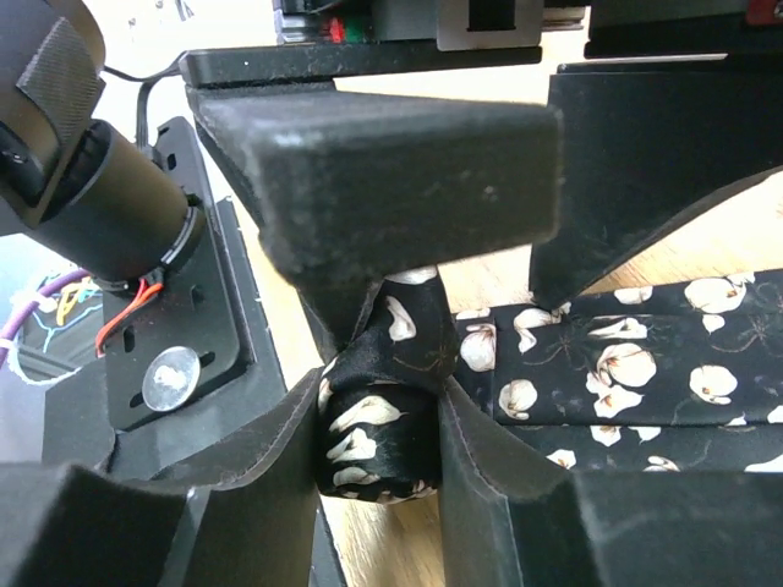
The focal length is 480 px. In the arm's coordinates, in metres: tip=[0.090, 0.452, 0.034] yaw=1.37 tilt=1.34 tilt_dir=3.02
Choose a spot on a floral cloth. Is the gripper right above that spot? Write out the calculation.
Floral cloth: at (649, 378)
Spot straight below the gripper: (402, 381)
Gap right in the image ≈ 0.078 m
Gap up in the image ≈ -0.009 m
Image right, in the arm's axes = (cos(yaw), sin(yaw)) = (cos(1.37), sin(1.37)) = (0.199, 0.980)
Image up, in the arm's axes = (-sin(yaw), cos(yaw)) = (-0.980, 0.199)
Move = gap right × image right + gap up × image up = 0.078 × (0.199, 0.980) + (-0.009) × (-0.980, 0.199) = (0.024, 0.075) m
New position = tip + move = (0.090, 0.452) + (0.024, 0.075) = (0.114, 0.527) m
Length of the move = √(0.024² + 0.075²) = 0.079 m
Lined up (within 0.02 m)? 0.079 ≥ 0.02, so no
